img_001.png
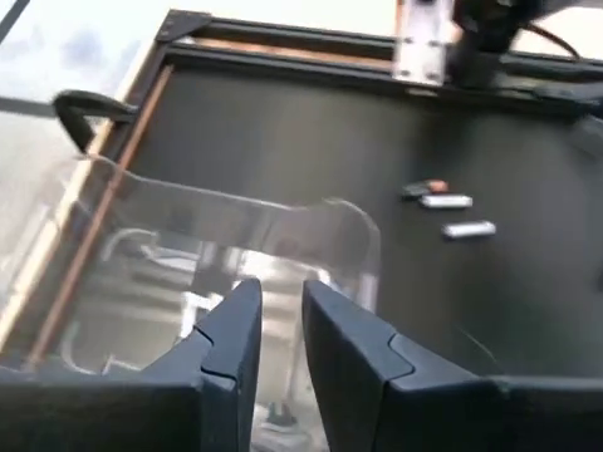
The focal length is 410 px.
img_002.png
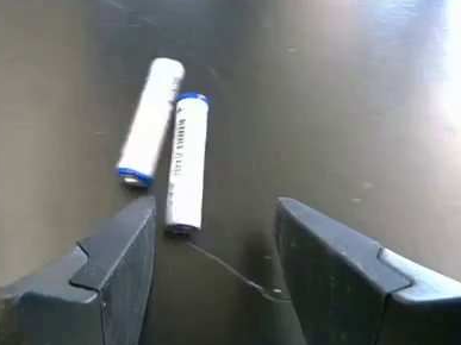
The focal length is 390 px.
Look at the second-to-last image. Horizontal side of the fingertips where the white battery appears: right
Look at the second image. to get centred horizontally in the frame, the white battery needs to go right.
